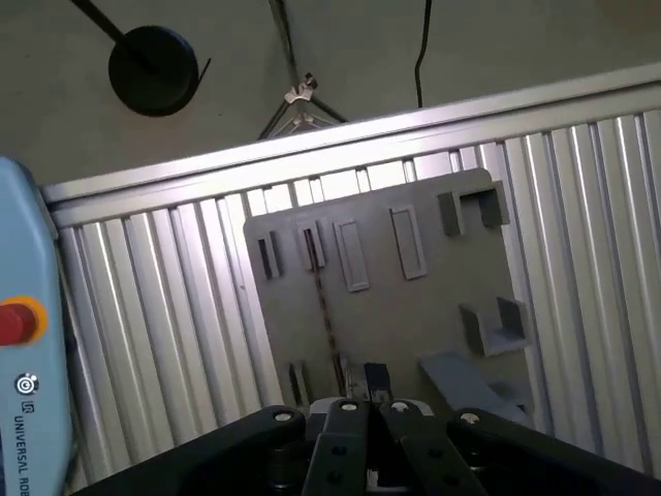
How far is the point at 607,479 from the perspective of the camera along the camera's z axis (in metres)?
0.080

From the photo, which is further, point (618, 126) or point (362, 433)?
point (618, 126)

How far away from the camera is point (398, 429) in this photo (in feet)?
0.335

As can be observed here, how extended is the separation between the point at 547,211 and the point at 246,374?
0.289m

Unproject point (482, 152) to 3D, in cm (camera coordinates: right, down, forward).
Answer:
(12.6, -8.3, 33.9)

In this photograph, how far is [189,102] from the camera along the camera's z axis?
1112 mm

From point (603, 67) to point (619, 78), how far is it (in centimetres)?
101.5

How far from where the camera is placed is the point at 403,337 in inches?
13.27

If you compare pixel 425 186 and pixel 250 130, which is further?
pixel 250 130

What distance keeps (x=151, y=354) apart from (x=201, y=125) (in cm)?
91.4

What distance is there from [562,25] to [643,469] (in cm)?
117.2

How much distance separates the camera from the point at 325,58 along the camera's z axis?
1.104m

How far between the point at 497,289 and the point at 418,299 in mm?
66

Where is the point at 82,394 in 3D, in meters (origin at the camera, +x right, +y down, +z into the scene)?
(-0.210, 0.119, 0.340)

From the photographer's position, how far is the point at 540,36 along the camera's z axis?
3.654ft

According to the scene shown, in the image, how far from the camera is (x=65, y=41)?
1101 millimetres

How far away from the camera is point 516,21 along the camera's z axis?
1109 mm

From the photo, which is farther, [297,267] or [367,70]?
[367,70]

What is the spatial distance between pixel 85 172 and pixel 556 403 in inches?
48.41

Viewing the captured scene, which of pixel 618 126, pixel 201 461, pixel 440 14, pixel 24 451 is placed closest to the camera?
pixel 201 461

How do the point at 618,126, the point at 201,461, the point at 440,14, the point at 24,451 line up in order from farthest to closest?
the point at 440,14 > the point at 618,126 > the point at 24,451 > the point at 201,461

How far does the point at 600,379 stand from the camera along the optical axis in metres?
0.350

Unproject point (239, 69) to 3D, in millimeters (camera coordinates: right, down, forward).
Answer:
(-251, -497, 1106)
